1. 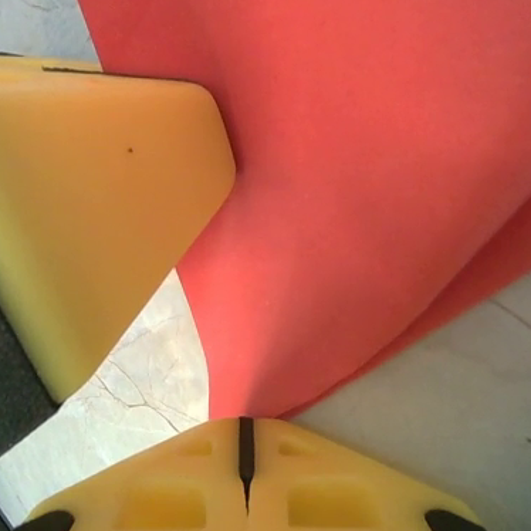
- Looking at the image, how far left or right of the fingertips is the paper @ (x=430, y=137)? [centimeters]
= right by 1.9
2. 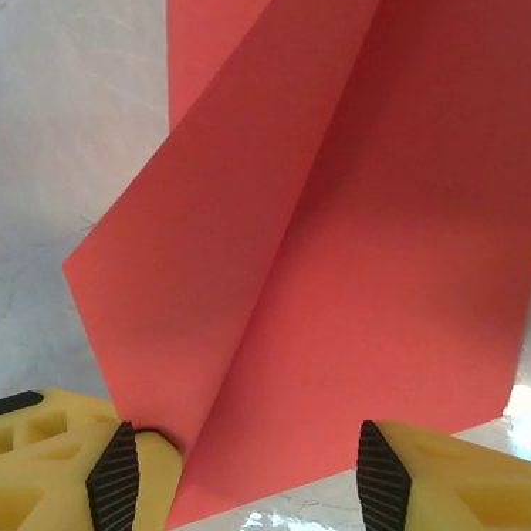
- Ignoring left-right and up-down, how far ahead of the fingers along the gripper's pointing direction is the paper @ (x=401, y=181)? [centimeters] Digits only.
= 3.8
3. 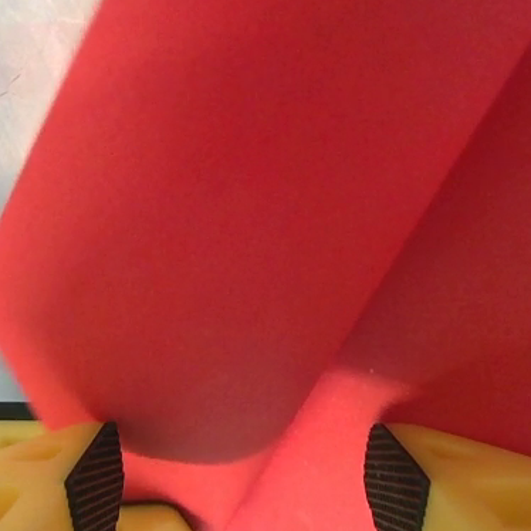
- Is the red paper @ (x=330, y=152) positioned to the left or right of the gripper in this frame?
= right
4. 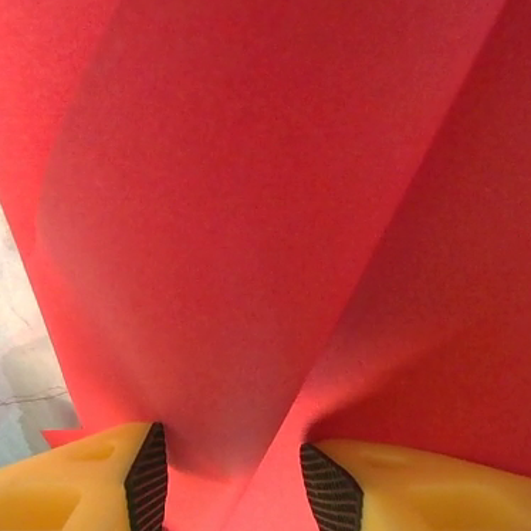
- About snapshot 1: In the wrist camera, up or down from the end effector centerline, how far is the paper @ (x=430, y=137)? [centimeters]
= up by 5.6
